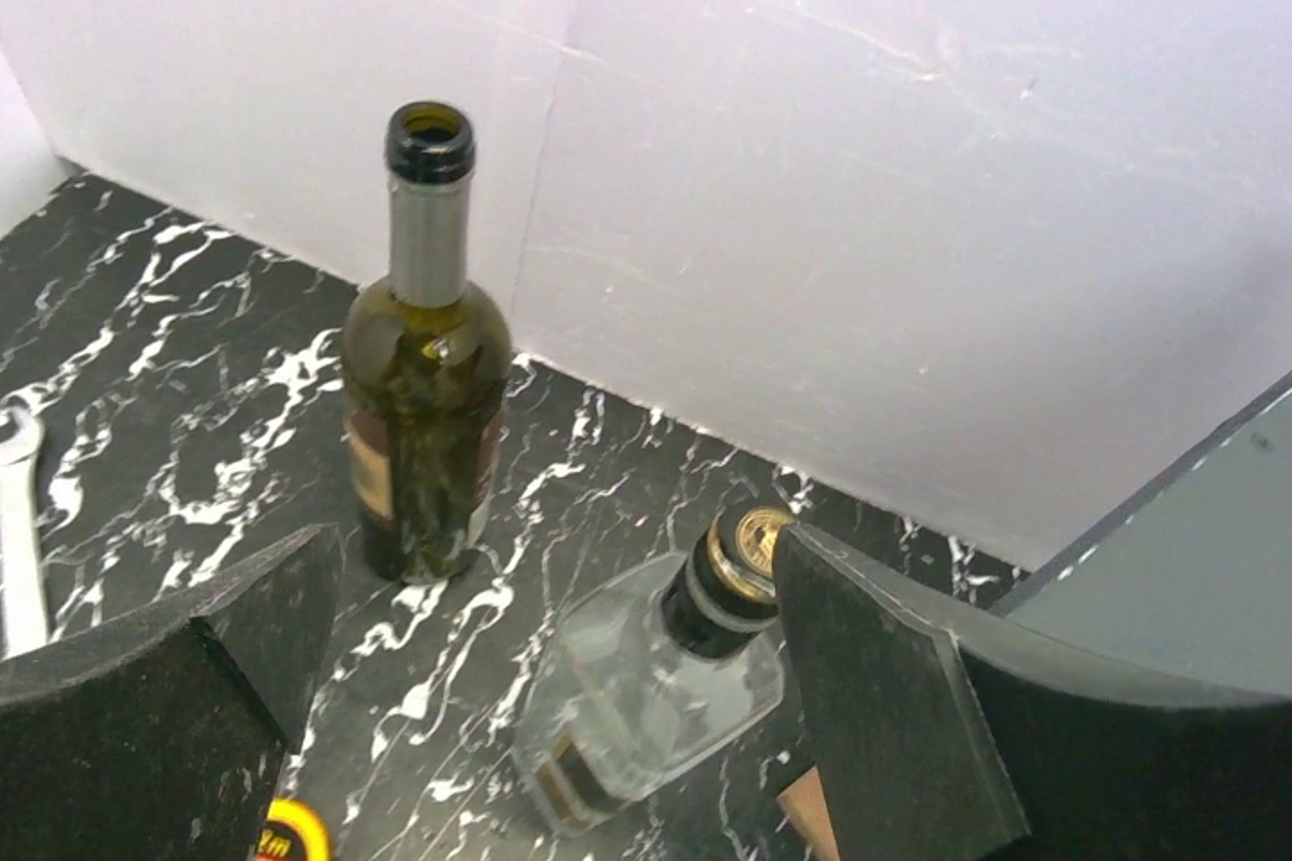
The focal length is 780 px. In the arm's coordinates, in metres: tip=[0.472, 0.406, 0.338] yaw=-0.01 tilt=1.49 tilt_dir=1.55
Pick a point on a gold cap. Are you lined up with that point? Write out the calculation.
Gold cap: pixel (749, 546)
Spot straight below the gripper: (481, 822)
Gap right in the image ≈ 0.053 m
Gap up in the image ≈ 0.019 m
Image right, in the arm's axes = (cos(yaw), sin(yaw)) = (cos(-0.01), sin(-0.01)) = (1.000, -0.010)
Image up, in the arm's axes = (-sin(yaw), cos(yaw)) = (0.010, 1.000)
Move = gap right * image right + gap up * image up = 0.053 * (1.000, -0.010) + 0.019 * (0.010, 1.000) = (0.053, 0.018) m
Goal = tip + move = (0.472, 0.406) + (0.053, 0.018) = (0.525, 0.424) m
Length of the move = sqrt(0.053^2 + 0.018^2) = 0.056 m
Lined up (within 0.02 m)? 0.056 >= 0.02, so no
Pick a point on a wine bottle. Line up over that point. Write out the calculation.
Wine bottle: pixel (424, 399)
Spot straight below the gripper: (481, 822)
Gap right in the image ≈ -0.037 m
Gap up in the image ≈ 0.124 m
Image right, in the arm's axes = (cos(yaw), sin(yaw)) = (cos(-0.01), sin(-0.01)) = (1.000, -0.010)
Image up, in the arm's axes = (-sin(yaw), cos(yaw)) = (0.010, 1.000)
Move = gap right * image right + gap up * image up = -0.037 * (1.000, -0.010) + 0.124 * (0.010, 1.000) = (-0.036, 0.124) m
Goal = tip + move = (0.472, 0.406) + (-0.036, 0.124) = (0.436, 0.530) m
Length of the move = sqrt((-0.036)^2 + 0.124^2) = 0.129 m
Lined up to begin with (within 0.02 m)? 0.129 >= 0.02, so no
